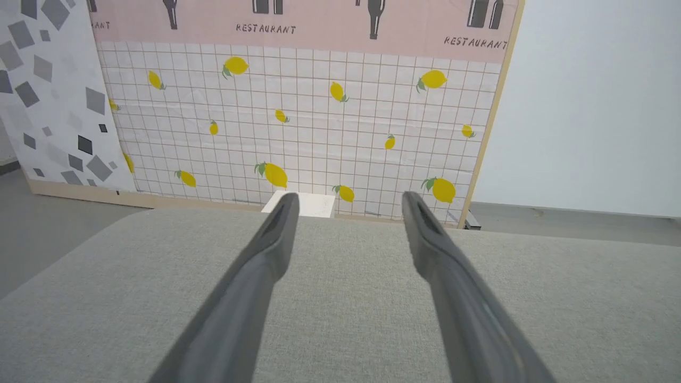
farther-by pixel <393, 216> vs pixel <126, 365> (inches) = 31
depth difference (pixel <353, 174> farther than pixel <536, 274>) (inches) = 24
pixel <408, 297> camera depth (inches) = 11
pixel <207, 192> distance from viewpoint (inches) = 40
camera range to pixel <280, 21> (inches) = 29
